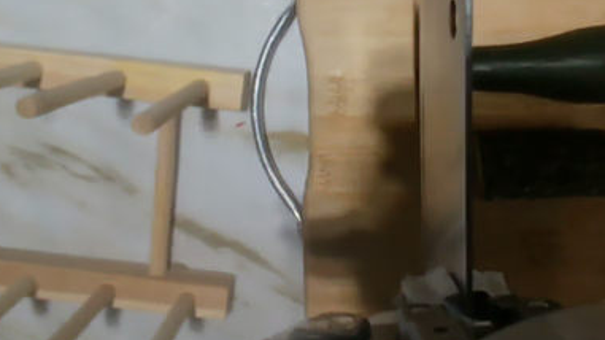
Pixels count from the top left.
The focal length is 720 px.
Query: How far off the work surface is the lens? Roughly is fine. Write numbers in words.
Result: Thirty-seven centimetres
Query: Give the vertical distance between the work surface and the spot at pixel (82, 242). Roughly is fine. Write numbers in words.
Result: Zero centimetres
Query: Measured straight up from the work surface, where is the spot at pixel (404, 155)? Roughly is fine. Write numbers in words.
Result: Two centimetres
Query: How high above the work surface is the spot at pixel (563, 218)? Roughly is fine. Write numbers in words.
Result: Two centimetres
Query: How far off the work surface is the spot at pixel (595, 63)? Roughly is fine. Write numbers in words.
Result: Five centimetres
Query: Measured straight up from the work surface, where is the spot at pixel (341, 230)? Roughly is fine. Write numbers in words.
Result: Two centimetres
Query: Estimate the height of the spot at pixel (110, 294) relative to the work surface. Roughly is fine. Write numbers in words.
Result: Two centimetres
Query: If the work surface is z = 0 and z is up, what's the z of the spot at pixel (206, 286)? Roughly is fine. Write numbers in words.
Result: Two centimetres
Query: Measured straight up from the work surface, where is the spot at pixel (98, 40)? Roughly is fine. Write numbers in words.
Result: Zero centimetres
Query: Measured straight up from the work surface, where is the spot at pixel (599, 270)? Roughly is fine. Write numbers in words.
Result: Two centimetres
